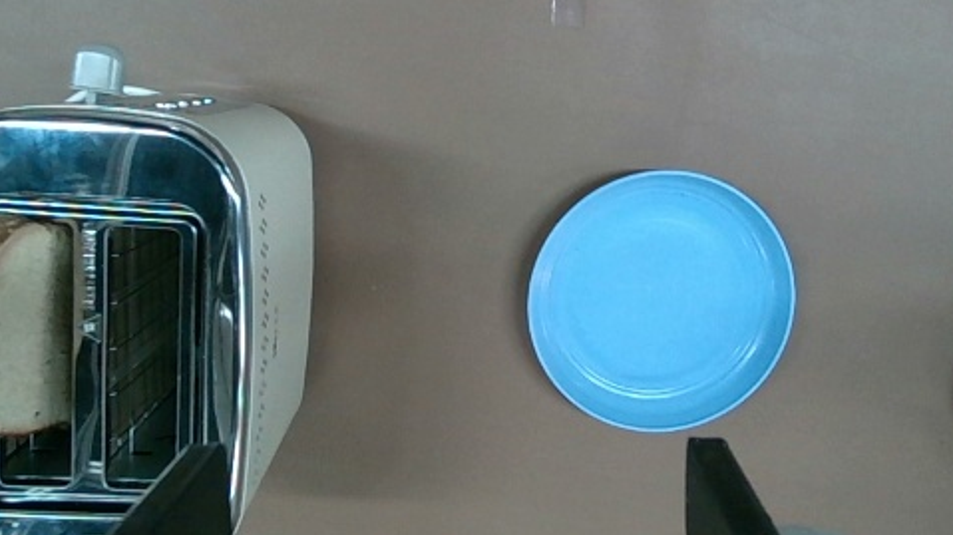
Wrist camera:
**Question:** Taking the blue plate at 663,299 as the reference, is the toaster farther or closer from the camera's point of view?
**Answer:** Closer

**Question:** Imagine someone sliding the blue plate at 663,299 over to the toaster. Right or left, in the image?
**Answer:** Left

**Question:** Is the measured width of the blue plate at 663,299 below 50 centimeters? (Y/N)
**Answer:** Y

